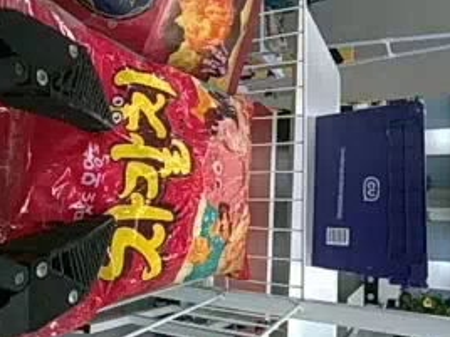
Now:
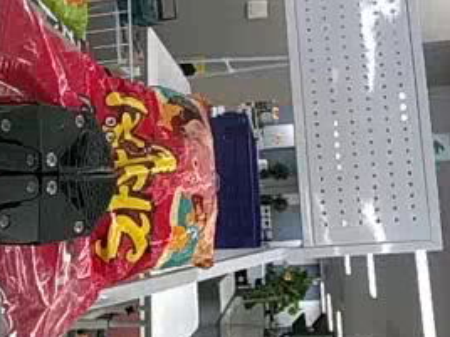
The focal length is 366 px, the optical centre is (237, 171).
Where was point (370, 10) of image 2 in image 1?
out of view
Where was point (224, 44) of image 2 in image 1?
[381, 26]
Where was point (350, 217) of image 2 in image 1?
out of view
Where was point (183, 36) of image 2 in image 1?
[332, 20]
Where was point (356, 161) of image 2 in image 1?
out of view
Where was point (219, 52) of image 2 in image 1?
[374, 36]
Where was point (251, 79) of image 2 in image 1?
[411, 68]
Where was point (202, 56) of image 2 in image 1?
[353, 42]
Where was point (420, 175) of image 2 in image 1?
out of view
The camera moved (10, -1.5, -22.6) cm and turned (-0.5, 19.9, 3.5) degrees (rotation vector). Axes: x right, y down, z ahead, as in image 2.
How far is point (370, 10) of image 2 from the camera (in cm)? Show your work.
In image 1: out of view, so can't triangulate
Estimated depth ≈ 55.0 cm
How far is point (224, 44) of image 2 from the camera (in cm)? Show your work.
In image 1: (381, 26)
Lens distortion: small
Without the rotation = (381, 26) rotated by (0.5, -19.9, -3.5) degrees = (239, 28)
Disparity in y = 28 - 44 = -16 px
Pixels from centre = 28 - 171 = -143 px
Depth = (focal length · move down - pixels from centre · move ahead) / disparity = (366 · (-1.5) - (-143) · (-22.6)) / (-16) = (-549 - 3231.8) / (-16) = -3780.8 / (-16) = 236.3 cm
